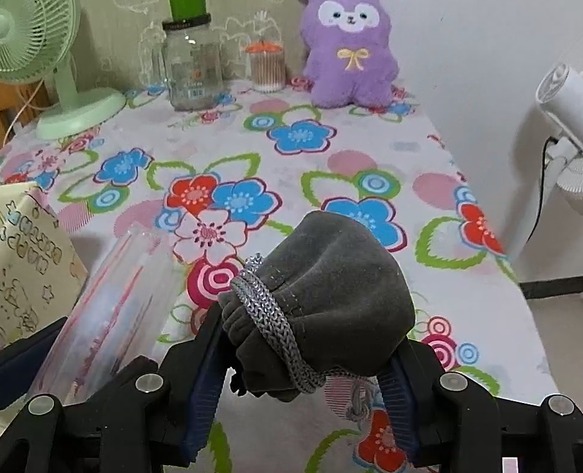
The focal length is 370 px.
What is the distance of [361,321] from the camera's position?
9.2 centimetres

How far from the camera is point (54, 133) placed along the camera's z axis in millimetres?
493

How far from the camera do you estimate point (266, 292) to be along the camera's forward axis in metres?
0.10

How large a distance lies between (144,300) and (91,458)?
6.8 cm

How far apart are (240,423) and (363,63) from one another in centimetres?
45.9

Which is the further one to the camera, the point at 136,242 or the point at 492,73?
the point at 492,73

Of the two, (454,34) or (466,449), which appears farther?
(454,34)

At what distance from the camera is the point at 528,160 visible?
0.71 metres

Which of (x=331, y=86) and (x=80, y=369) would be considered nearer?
(x=80, y=369)

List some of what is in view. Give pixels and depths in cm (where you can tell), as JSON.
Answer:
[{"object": "grey drawstring pouch", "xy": [333, 299], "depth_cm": 9.8}, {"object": "braided cord", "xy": [272, 317]}]

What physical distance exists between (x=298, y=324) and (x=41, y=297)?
0.689 ft

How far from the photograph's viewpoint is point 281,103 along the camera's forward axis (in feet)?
1.71

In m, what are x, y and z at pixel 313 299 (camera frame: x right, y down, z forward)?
(0.006, 0.017, 0.098)

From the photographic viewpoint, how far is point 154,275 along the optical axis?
14.0 centimetres

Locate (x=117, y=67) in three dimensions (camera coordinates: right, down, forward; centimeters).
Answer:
(-33.5, -31.8, 60.1)

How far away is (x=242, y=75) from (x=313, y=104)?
191 millimetres

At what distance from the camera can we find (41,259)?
21.4cm

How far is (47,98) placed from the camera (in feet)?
2.05
